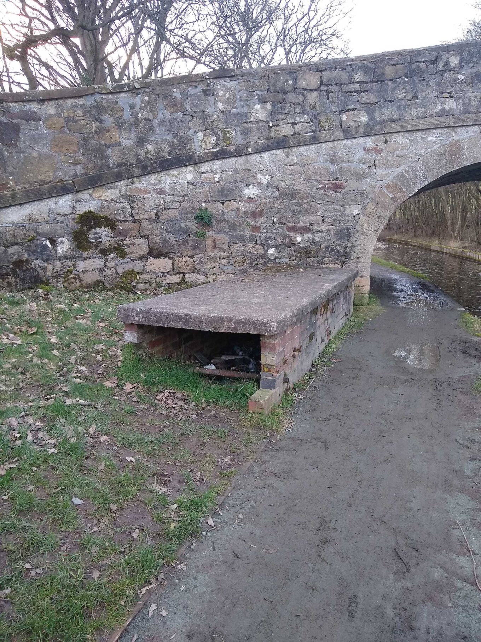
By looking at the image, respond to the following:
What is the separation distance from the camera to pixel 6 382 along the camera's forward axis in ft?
12.4

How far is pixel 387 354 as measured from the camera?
18.6 ft

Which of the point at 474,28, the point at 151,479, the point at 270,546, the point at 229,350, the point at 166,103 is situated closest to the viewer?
the point at 270,546

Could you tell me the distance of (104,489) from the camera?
2.66 m

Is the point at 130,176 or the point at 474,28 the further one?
the point at 474,28

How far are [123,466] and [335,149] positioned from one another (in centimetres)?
607

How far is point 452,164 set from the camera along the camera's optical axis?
22.6ft

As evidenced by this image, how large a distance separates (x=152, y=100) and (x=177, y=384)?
509cm

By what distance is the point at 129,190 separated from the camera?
287 inches

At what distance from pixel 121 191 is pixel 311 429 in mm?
5332

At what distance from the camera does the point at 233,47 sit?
13516 millimetres

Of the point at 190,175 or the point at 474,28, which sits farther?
the point at 474,28

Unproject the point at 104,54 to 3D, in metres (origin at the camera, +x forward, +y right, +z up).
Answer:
(11.20, -3.42, 6.70)

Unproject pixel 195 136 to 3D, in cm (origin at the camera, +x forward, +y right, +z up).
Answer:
(720, -74, 298)

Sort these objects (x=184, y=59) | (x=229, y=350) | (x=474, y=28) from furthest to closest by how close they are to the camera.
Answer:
(x=474, y=28) → (x=184, y=59) → (x=229, y=350)

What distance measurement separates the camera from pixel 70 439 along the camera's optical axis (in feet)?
10.1

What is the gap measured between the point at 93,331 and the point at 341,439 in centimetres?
326

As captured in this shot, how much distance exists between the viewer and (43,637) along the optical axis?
1776mm

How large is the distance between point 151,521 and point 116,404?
144 cm

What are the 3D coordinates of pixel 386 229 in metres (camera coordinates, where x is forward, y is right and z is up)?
(37.28, 12.24, 7.67)

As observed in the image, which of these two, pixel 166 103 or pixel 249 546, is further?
pixel 166 103

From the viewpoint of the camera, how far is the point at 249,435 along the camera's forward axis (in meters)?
3.44

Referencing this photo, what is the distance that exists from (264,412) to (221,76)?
5680 millimetres
